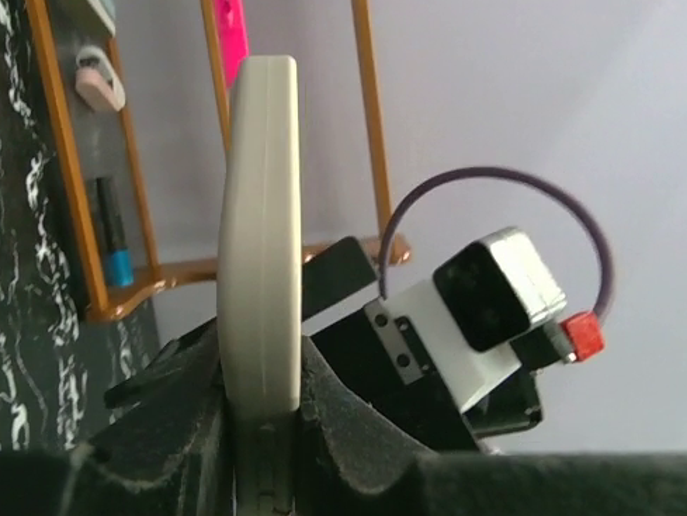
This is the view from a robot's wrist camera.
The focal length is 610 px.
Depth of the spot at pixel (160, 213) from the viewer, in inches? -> 29.3 in
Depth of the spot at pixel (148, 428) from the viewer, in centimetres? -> 8.2 cm
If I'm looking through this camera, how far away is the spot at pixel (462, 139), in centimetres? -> 74.4 cm
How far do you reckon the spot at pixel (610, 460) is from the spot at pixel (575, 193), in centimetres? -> 76.8 cm
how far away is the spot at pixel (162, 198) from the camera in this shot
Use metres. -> 0.742 m
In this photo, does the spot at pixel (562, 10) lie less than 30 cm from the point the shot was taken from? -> No
